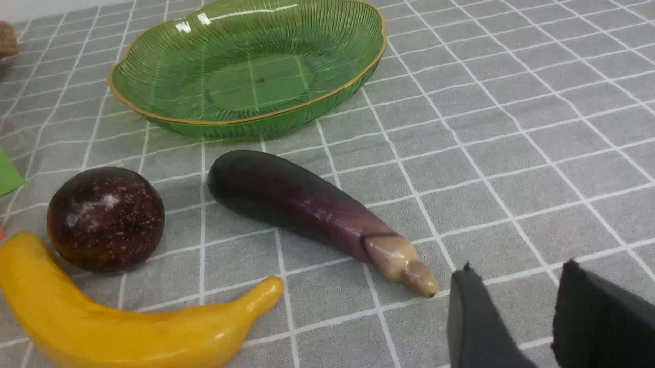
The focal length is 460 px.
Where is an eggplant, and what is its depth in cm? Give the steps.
Location: (267, 188)
Edges: (318, 241), (341, 191)
Apparent size = √((341 - 318)² + (241 - 191)²) = 55 px
Real size ≈ 3.3 cm
Depth = focal length × real size / apparent size = 460 × 3.3 / 55 = 27.6 cm
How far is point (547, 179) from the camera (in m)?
0.305
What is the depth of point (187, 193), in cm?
33.9
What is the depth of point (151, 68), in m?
0.449
